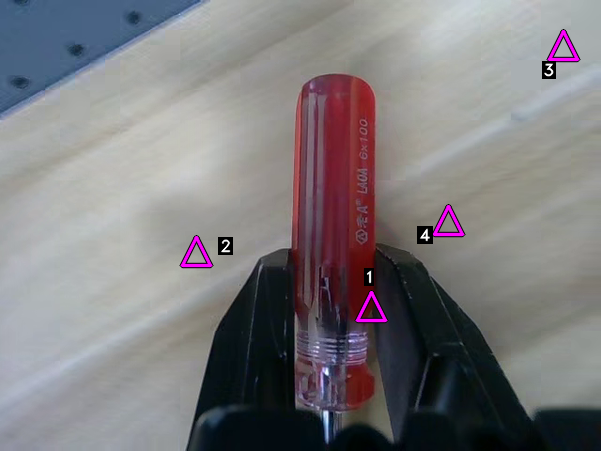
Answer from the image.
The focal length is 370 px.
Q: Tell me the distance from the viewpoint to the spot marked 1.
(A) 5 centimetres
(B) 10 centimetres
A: (B)
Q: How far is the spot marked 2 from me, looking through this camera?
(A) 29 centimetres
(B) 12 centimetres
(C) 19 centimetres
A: (B)
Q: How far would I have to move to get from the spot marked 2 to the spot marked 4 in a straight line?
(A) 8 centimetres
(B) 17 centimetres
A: (A)
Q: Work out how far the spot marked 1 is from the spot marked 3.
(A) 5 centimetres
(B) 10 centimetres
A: (B)
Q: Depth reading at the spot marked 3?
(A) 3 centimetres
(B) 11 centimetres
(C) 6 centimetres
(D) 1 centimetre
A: (B)
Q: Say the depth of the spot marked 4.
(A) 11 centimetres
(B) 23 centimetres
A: (A)
